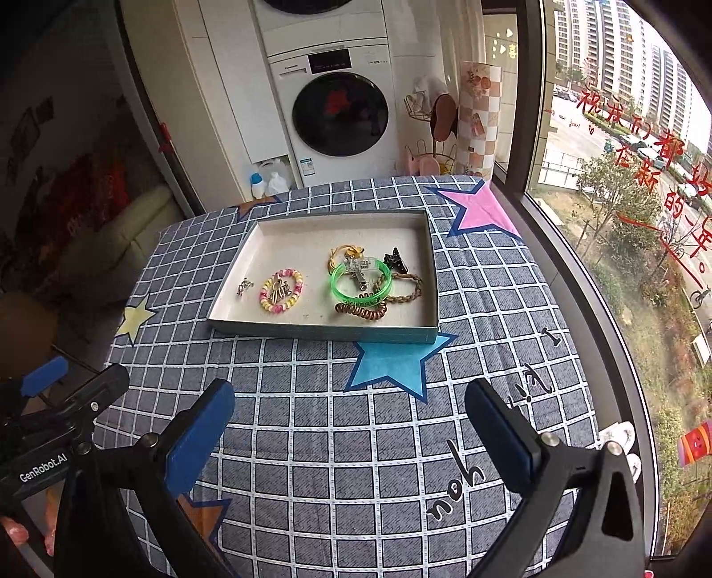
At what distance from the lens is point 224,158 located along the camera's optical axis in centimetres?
105.4

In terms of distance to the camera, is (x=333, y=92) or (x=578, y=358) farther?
(x=333, y=92)

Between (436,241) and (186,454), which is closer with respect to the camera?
(186,454)

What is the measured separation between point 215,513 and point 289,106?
5.093 ft

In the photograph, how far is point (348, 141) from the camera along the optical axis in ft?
4.219

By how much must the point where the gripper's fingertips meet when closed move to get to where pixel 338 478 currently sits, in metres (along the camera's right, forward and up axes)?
(-0.011, 0.100, -0.135)

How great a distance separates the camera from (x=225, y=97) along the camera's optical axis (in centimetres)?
101.8

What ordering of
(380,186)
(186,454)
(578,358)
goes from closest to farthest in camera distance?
1. (186,454)
2. (578,358)
3. (380,186)

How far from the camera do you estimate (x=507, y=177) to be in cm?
105.7

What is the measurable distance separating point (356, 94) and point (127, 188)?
142.8 cm

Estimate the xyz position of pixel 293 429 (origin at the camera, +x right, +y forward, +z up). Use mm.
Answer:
(-59, 266, -134)

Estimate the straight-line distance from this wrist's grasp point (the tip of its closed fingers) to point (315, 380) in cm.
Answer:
17.9

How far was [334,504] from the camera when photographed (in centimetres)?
21.4

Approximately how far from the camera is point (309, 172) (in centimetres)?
145.8

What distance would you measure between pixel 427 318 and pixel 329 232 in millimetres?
222

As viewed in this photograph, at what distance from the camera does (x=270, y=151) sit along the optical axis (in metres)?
1.349

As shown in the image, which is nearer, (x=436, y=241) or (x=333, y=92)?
(x=436, y=241)

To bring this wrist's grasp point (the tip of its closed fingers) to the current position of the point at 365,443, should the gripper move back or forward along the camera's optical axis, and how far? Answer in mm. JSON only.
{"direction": "forward", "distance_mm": 119}

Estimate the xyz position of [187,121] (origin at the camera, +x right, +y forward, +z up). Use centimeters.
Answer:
(-70.7, 84.6, 80.3)

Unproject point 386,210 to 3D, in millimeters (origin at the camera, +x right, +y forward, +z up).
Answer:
(58, 408, 145)

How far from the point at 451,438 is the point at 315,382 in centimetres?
15.9

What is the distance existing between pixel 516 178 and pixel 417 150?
586 mm

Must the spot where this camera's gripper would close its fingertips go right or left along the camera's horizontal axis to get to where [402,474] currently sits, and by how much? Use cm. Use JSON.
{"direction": "right", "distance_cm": 5.1}

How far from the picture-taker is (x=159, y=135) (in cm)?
88.1

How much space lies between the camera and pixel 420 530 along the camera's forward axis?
185 mm

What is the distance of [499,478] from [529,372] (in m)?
0.123

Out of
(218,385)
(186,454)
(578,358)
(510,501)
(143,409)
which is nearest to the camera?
(186,454)
